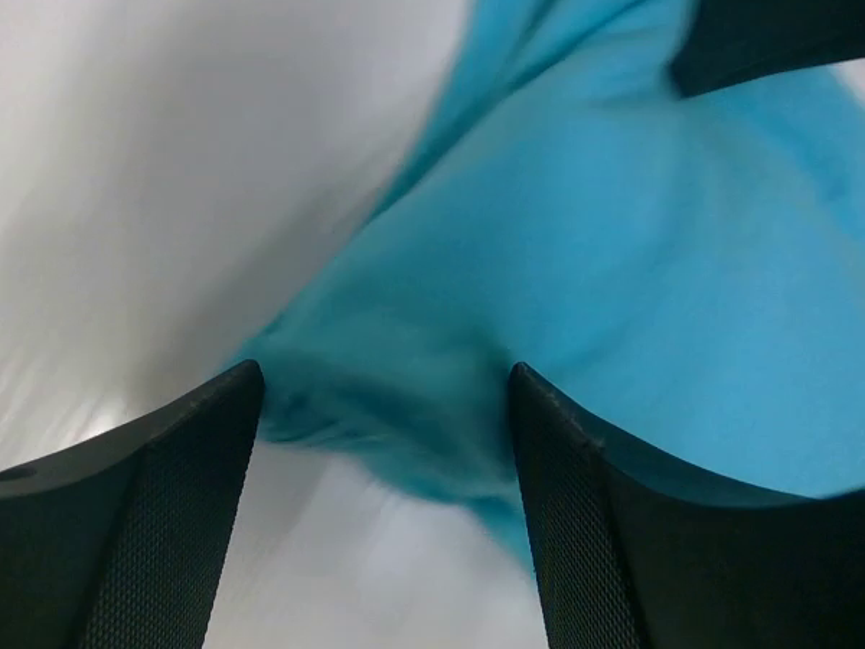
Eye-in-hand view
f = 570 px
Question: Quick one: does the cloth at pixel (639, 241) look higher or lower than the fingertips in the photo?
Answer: The cloth at pixel (639, 241) is higher in the photo.

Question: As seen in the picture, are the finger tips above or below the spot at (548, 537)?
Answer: In the picture, the finger tips are above the spot at (548, 537).

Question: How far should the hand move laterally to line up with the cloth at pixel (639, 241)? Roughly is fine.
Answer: About 8 centimeters right.

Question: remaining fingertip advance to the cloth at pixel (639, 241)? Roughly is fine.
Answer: 4 centimeters forward.

